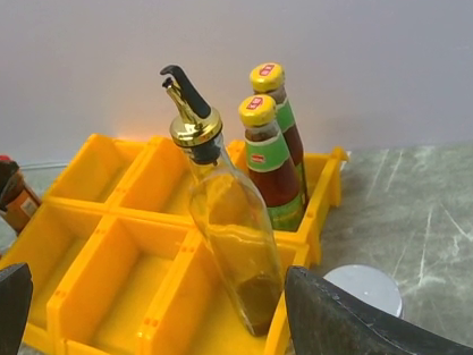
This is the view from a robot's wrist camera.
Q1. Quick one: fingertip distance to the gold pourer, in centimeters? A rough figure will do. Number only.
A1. 20

